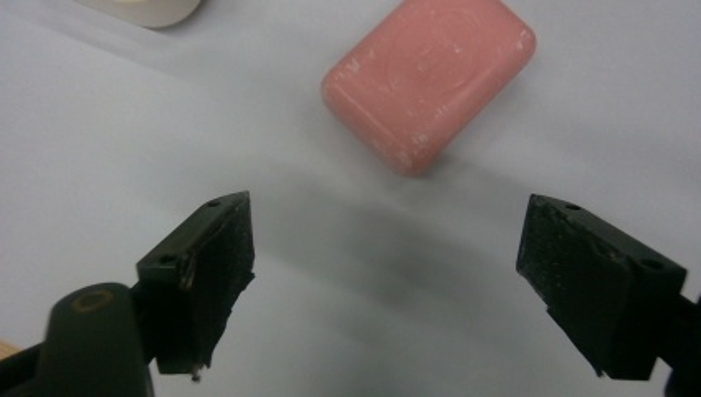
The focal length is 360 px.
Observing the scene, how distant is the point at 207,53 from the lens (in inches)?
6.63

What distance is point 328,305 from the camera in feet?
0.502

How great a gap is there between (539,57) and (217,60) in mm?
150

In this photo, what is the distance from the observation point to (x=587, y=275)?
0.074m

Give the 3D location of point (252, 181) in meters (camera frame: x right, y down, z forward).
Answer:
(-0.044, -0.008, 0.160)

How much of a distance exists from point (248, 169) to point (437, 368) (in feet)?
0.385

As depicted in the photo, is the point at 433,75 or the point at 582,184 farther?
the point at 582,184

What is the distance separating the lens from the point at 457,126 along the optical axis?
133 millimetres

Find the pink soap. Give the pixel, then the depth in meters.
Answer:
(429, 80), 0.132 meters

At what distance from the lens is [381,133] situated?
0.434ft

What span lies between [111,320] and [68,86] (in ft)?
0.531

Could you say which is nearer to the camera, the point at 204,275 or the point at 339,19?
the point at 204,275

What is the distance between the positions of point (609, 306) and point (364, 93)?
0.099 m

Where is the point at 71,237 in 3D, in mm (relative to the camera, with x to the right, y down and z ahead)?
(-124, 17, 159)

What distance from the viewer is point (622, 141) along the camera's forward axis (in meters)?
0.160

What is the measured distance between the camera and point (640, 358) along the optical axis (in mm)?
67

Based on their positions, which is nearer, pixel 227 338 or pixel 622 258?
pixel 622 258

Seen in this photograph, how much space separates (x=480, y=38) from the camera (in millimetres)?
134
